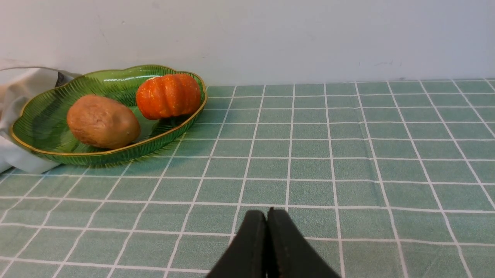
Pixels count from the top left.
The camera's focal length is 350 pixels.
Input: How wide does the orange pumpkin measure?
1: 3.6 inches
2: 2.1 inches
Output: 2
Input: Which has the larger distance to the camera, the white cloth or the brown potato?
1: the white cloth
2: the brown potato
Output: 1
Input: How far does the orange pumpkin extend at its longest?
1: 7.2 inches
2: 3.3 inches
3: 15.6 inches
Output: 2
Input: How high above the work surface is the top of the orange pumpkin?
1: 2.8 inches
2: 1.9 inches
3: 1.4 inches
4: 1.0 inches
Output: 1
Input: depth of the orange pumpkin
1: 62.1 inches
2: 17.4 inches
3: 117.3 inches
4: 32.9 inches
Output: 2
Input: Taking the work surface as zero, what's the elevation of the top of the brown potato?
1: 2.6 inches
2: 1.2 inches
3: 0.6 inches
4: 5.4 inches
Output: 1
